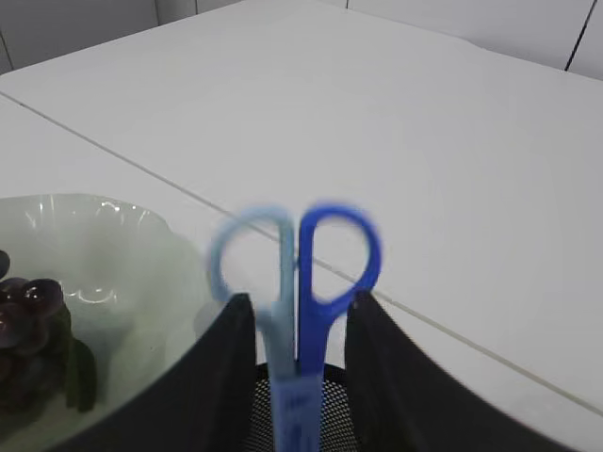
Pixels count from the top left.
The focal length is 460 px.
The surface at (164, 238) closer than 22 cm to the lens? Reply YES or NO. NO
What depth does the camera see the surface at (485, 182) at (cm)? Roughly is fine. Roughly 45 cm from the viewpoint.
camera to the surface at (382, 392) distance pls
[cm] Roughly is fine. Maybe 8 cm.
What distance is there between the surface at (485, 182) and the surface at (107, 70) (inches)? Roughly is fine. The distance is about 20 in.
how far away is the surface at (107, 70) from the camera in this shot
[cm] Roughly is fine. 63 cm from the camera.
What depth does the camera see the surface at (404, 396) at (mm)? I'd estimate 73 mm.
